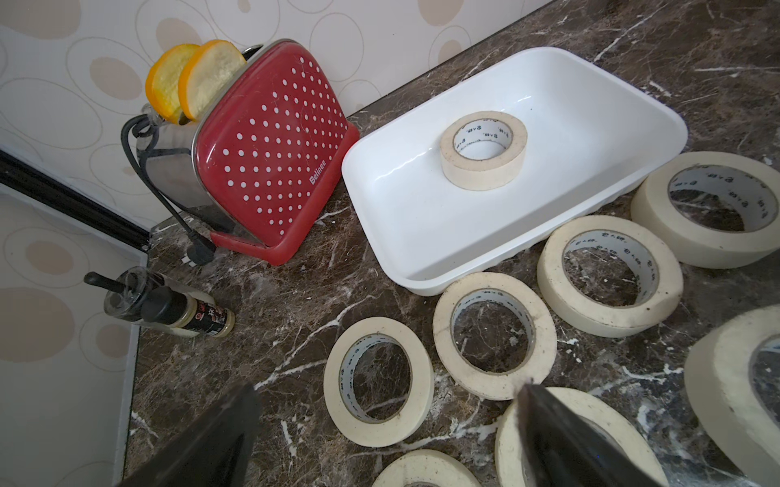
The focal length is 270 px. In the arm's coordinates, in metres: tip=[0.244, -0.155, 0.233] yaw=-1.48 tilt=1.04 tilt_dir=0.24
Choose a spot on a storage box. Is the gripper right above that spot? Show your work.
Storage box: pixel (421, 219)
Where the gripper would land: (444, 413)
Offset right in the picture ≈ -0.005 m
Offset up in the picture ≈ 0.226 m
Picture right, in the arm's axes = (cos(yaw), sin(yaw)) = (cos(-1.48), sin(-1.48)) = (0.091, -0.996)
Picture up, in the arm's axes = (-sin(yaw), cos(yaw)) = (0.996, 0.091)
Move = offset right × picture right + offset up × picture up = -0.005 × (0.091, -0.996) + 0.226 × (0.996, 0.091) = (0.225, 0.026) m
Target = tip + move = (0.244, -0.155) + (0.225, 0.026) = (0.469, -0.129) m
Length of the move = √(0.225² + 0.026²) = 0.226 m
Lined up (within 0.02 m)? 0.226 ≥ 0.02, so no
